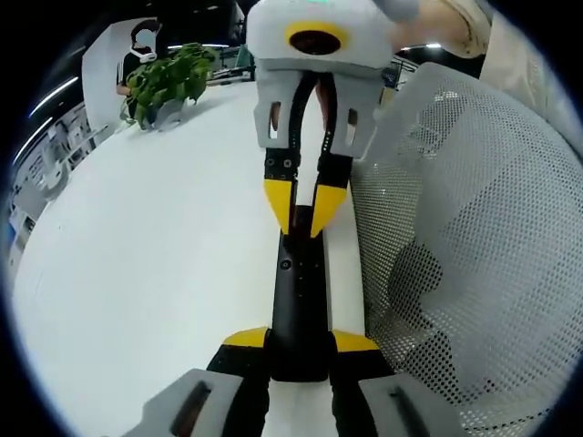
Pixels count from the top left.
Checking: how far is the white counter at <164, 274> from my camera right now? (in m) Format: JSON
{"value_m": 0.144}
distance from camera to the spot at pixel <174, 106>? (in m) Format: JSON
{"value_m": 0.364}
Estimate depth: the spot at pixel <179, 271>. (in m) Format: JSON
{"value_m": 0.148}
Is the distance from the camera to the spot at pixel <192, 273> smaller than the distance from the camera to the spot at pixel <314, 69>? Format: JSON
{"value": false}
The spot at pixel <192, 350>: more than 0.083 m from the lens or not? Format: JSON
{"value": true}
